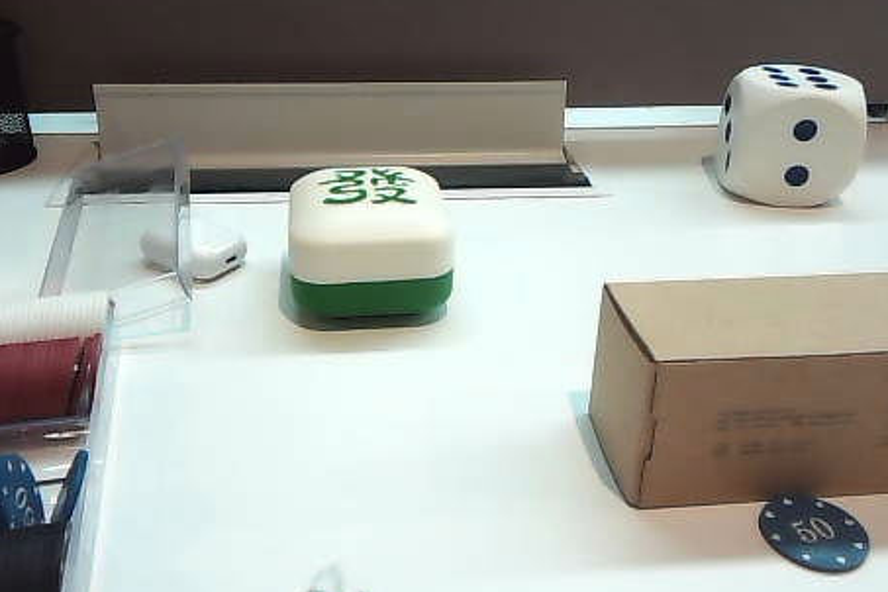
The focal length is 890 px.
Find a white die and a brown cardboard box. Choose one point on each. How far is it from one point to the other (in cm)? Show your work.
White die: at (792, 116), depth: about 59.2 cm
Brown cardboard box: at (881, 381), depth: about 33.2 cm
Offset in the image plane: about 16.3 cm
Depth offset = 59.2 - 33.2 = 26.0 cm
Distance = sqrt(offset in the image plane^2 + depth offset^2) = sqrt(16.3^2 + 26.0^2) = 30.7 cm
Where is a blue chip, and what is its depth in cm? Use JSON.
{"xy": [806, 528], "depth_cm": 33.4}
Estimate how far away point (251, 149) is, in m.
0.697
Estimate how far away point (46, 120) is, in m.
0.716
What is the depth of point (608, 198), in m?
0.630
